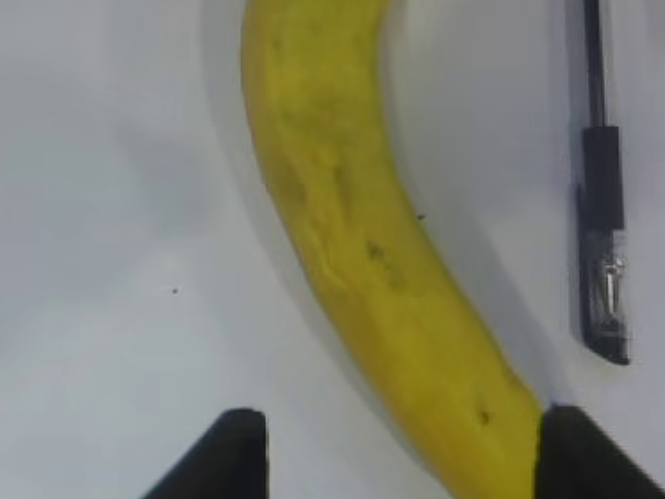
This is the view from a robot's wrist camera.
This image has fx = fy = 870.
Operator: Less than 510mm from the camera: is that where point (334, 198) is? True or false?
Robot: true
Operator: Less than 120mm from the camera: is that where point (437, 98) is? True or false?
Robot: false
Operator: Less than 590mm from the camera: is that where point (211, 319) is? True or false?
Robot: true
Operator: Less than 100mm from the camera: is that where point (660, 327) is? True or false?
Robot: false
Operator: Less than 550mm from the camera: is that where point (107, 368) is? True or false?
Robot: true
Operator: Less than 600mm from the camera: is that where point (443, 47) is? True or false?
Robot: true
